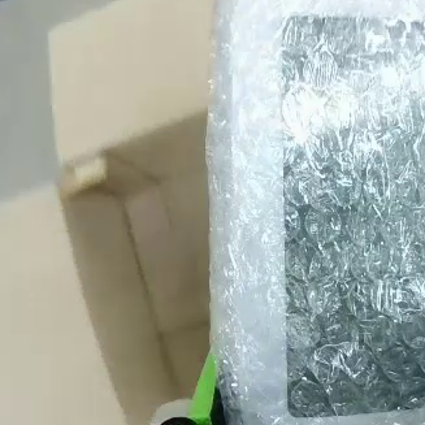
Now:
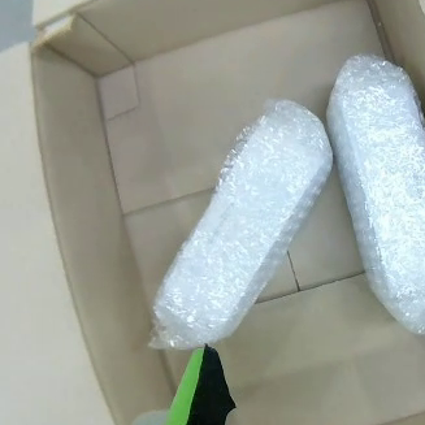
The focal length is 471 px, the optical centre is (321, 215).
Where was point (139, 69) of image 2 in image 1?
[166, 188]
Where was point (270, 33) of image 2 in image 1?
hidden
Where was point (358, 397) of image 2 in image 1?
out of view
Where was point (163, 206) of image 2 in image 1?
[201, 325]
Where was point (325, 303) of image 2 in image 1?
hidden
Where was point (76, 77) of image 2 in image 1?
[103, 203]
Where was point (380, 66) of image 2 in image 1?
hidden
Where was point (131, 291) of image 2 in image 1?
hidden
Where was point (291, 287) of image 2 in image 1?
hidden
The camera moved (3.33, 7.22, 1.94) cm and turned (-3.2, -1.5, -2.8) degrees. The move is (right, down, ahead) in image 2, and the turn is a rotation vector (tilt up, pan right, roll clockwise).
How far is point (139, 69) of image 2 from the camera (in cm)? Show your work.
In image 1: (166, 188)
Lens distortion: too large to triangulate
Depth by eye ≈ 36.3 cm
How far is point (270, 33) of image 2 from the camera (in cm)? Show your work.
In image 1: hidden, so can't triangulate
Depth by eye ≈ 36.0 cm
